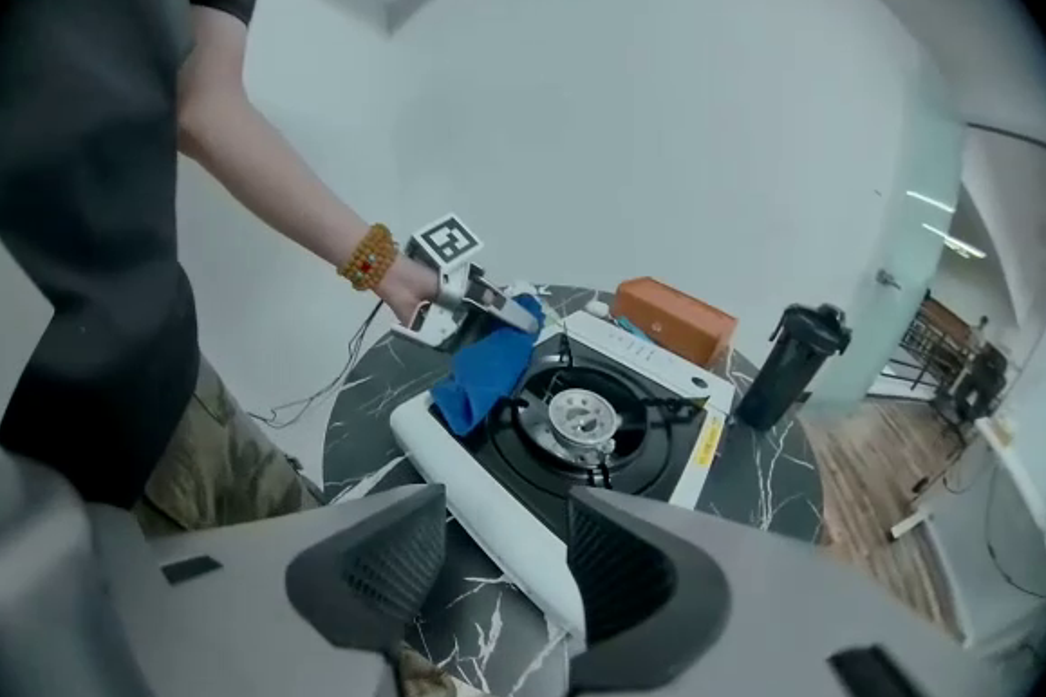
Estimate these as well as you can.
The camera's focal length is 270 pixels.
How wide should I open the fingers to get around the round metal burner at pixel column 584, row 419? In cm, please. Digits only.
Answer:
6.8
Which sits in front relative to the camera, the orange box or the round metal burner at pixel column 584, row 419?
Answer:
round metal burner
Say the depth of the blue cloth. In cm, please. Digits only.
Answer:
27.1
